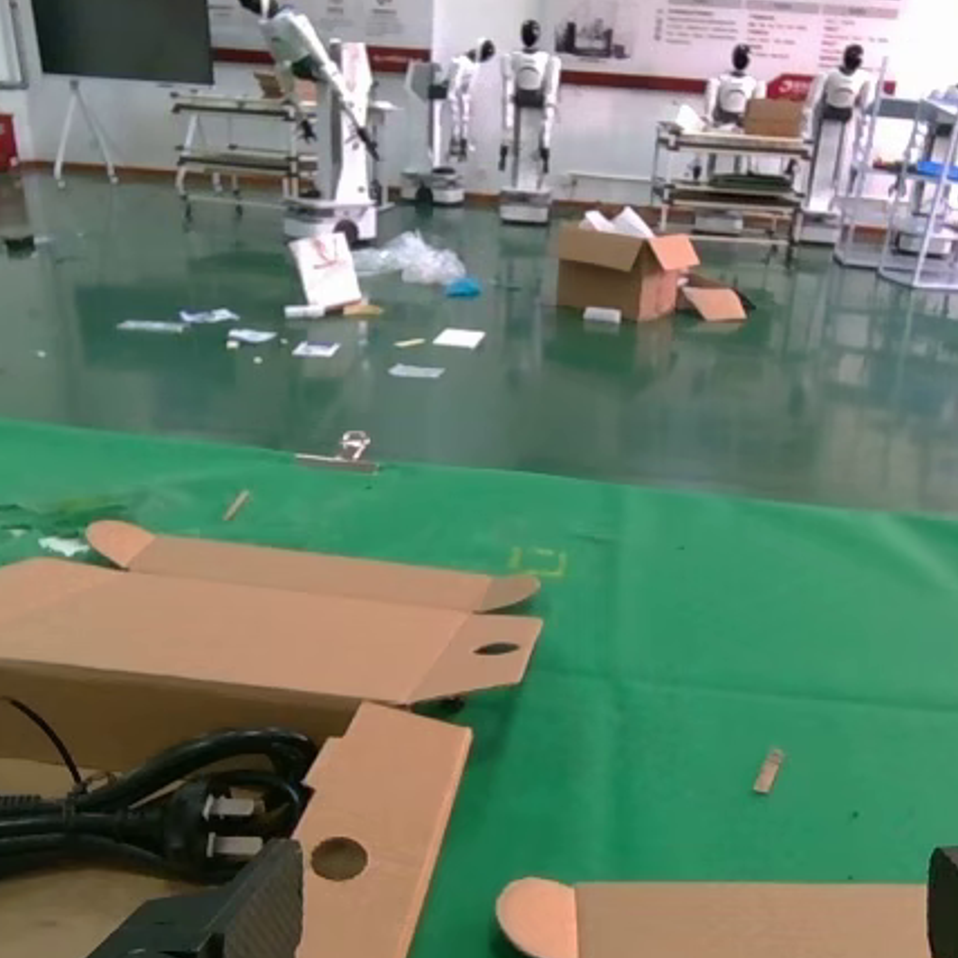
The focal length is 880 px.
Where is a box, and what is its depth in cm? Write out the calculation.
Location: (627, 272)
Edges: (559, 268), (678, 280)
Size in the image = sqrt((678 - 559)^2 + (280 - 268)^2) = 120 px
True size: about 56.9 cm
Depth = focal length * true size / size in the image = 880 * 56.9 / 120 = 417.3 cm
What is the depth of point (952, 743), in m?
0.482
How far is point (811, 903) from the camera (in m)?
0.370
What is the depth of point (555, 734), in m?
0.464
